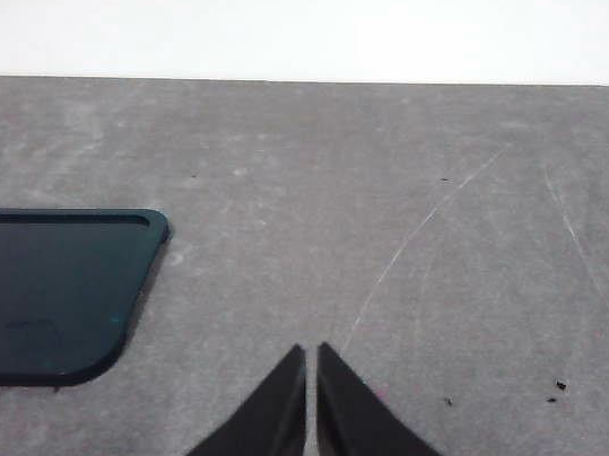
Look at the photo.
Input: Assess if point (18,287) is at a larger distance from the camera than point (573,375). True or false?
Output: true
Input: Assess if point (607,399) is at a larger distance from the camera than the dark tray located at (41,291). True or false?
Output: false
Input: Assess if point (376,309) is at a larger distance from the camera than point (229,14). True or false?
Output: false
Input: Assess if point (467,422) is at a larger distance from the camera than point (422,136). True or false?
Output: false
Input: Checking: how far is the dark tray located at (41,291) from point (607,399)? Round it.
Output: Approximately 32 centimetres.
